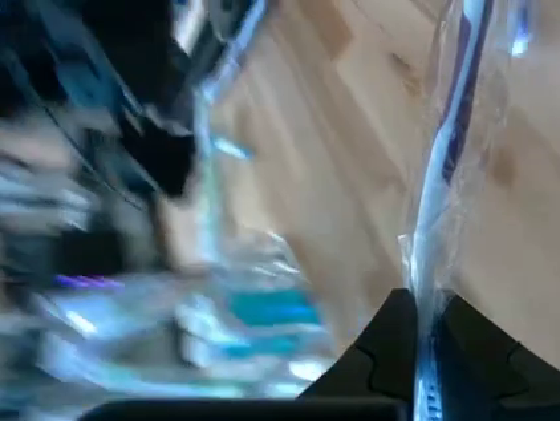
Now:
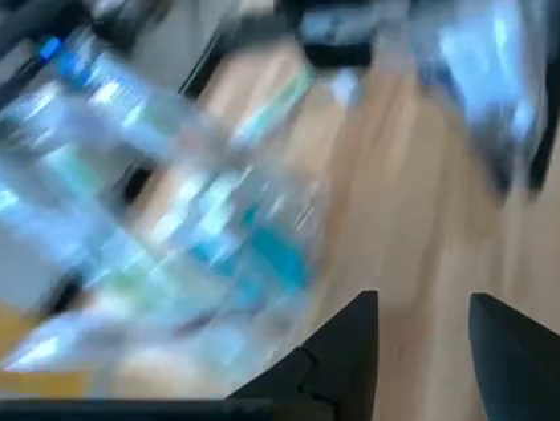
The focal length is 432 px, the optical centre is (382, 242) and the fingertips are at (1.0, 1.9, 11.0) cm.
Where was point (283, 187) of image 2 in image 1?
[253, 265]
